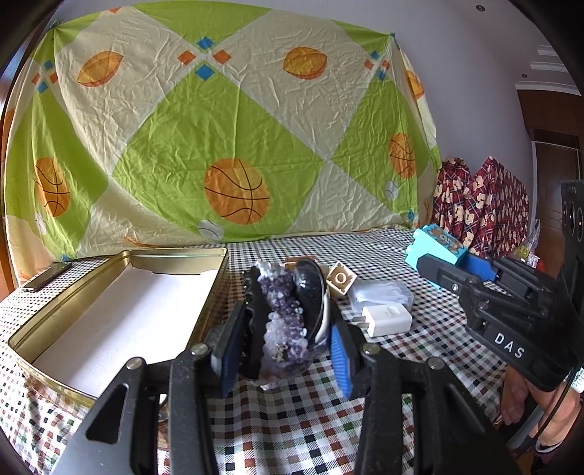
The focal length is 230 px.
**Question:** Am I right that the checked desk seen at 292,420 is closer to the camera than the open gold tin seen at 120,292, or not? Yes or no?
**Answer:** Yes

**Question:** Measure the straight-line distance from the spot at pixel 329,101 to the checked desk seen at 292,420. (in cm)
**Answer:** 65.9 centimetres

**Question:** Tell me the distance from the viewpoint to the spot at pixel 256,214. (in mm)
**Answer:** 525 millimetres

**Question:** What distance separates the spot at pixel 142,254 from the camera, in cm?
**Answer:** 32.4 centimetres

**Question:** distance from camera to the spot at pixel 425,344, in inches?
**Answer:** 7.2 inches

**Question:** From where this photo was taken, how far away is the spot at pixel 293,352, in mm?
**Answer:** 88 millimetres

